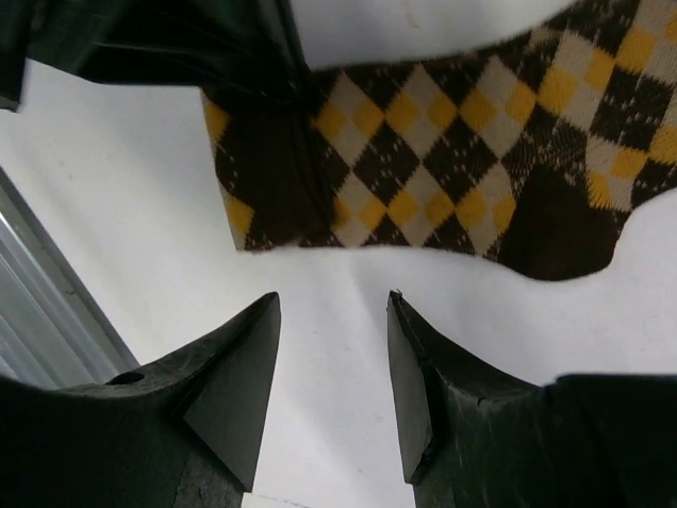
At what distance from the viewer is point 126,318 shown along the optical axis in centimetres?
24.1

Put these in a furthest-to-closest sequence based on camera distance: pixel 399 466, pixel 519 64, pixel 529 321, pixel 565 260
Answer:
pixel 399 466
pixel 529 321
pixel 565 260
pixel 519 64

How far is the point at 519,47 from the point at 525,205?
6.0cm

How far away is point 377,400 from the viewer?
9.04 inches

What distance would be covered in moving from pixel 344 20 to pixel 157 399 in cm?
16.1

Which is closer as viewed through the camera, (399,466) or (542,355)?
(542,355)

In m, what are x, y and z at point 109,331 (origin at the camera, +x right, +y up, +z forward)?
(-0.135, -0.046, 0.247)

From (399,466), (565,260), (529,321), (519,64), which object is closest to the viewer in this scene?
(519,64)

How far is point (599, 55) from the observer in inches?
5.85

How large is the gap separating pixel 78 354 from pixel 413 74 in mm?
245

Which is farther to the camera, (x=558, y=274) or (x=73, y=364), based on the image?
(x=73, y=364)

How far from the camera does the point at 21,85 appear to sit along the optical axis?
0.101 metres

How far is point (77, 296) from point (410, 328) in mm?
216

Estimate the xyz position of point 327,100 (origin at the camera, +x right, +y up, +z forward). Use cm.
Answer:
(-0.5, 6.2, 17.0)

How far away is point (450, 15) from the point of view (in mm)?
161

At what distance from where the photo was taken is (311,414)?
24.1 cm

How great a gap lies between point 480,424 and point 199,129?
18.5cm

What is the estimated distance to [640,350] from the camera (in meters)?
0.194

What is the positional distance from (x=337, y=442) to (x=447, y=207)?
0.155 meters

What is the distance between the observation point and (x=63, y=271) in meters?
0.237

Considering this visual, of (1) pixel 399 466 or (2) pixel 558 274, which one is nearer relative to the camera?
(2) pixel 558 274

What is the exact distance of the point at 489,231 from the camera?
17.4 centimetres

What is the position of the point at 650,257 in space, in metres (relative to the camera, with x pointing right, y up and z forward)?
(0.137, -0.001, 0.179)
